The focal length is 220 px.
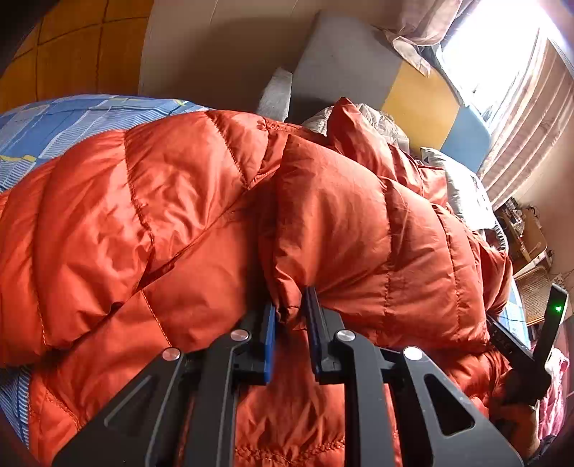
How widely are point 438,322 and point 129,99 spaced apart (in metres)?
0.403

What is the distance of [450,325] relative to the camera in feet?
0.339

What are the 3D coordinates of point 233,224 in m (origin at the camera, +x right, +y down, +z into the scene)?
(-0.030, -0.009, 0.123)

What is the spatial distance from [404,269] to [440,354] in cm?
6.9

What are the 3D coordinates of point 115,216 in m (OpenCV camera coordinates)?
(-0.077, -0.011, 0.078)

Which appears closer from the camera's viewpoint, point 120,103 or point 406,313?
point 406,313

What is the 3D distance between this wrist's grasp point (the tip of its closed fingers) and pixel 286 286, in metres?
0.032

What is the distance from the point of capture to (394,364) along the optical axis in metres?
0.065

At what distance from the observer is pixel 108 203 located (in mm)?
79

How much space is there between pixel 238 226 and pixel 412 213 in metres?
0.109

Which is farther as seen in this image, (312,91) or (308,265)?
(312,91)

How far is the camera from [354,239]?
0.115m

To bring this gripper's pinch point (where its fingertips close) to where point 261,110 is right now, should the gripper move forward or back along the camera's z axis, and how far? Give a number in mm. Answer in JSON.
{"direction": "forward", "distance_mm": 243}

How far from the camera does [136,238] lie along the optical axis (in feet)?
0.264

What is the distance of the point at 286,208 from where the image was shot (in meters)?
0.115

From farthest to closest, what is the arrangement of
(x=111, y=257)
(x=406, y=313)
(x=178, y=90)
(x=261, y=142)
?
(x=178, y=90), (x=261, y=142), (x=406, y=313), (x=111, y=257)

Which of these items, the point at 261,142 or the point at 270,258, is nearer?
the point at 270,258

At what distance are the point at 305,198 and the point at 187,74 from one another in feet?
4.175

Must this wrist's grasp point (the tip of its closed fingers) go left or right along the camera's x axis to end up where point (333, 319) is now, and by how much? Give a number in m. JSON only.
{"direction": "right", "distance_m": 0.020}

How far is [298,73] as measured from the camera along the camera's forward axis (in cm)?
62.7

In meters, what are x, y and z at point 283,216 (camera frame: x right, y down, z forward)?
(-0.001, -0.013, 0.115)

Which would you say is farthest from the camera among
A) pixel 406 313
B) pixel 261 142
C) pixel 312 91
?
pixel 312 91

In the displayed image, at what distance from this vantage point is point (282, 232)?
0.111 m

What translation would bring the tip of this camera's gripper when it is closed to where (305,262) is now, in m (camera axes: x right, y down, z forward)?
(0.010, -0.024, -0.023)

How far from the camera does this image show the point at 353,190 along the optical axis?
0.123 m

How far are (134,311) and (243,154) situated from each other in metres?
0.126

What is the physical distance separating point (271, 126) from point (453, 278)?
0.200 meters
